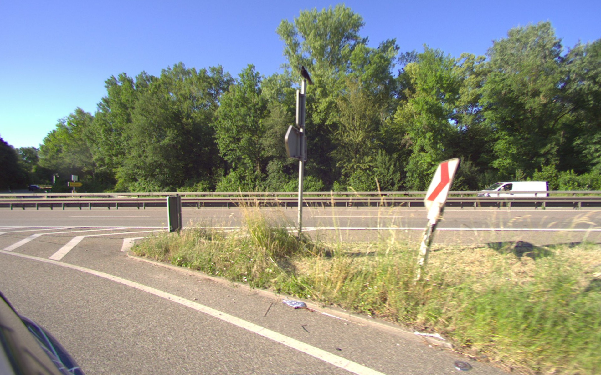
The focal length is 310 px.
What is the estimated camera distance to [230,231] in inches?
401

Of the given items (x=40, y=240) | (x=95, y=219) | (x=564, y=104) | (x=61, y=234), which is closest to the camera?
(x=40, y=240)

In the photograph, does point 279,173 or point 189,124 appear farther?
point 189,124

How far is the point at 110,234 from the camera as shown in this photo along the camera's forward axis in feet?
32.0

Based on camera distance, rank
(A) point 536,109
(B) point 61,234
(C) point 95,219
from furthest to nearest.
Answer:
(A) point 536,109 > (C) point 95,219 > (B) point 61,234

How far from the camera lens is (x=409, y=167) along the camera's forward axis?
4483 cm

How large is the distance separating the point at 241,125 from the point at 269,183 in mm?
8105

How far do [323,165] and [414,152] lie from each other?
40.0ft

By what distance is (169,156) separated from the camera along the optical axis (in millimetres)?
42593

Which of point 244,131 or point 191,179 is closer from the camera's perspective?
point 244,131

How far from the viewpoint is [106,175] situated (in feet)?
192

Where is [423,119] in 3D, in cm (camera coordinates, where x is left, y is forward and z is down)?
(-1367, 3331, -691)

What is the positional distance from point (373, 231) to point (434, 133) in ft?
93.9

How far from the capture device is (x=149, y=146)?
41620 millimetres

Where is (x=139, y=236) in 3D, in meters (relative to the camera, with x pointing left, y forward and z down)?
(4.70, 9.39, 1.46)

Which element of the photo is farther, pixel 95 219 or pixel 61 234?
pixel 95 219

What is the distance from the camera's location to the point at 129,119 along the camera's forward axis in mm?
48515

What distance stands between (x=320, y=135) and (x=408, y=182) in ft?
47.7

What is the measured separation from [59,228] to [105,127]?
42995mm

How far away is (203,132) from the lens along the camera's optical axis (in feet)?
168

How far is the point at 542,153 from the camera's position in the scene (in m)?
37.4

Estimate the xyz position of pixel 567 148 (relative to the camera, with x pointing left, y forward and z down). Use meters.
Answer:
(-39.95, 45.99, -5.45)

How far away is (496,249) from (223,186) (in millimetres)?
37923
